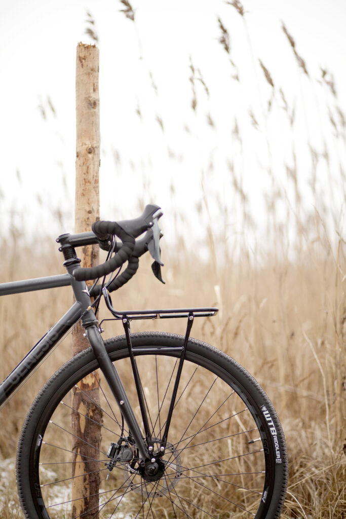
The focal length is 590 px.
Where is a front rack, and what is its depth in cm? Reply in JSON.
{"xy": [157, 312], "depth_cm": 145.9}
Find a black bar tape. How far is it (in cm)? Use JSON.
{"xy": [115, 259], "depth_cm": 135.9}
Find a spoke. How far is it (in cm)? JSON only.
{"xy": [218, 478], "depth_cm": 163.0}
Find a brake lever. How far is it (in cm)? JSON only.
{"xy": [155, 238], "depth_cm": 139.5}
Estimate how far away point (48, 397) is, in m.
1.49
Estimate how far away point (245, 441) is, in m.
2.01
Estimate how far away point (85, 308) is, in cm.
150.0
